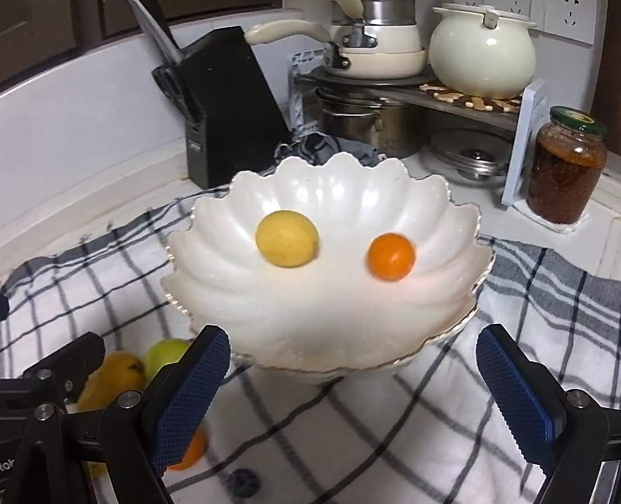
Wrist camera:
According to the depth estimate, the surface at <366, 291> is 312 mm from the camera.
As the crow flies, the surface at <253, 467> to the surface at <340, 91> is 501 mm.
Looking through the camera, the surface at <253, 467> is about 201 mm away.
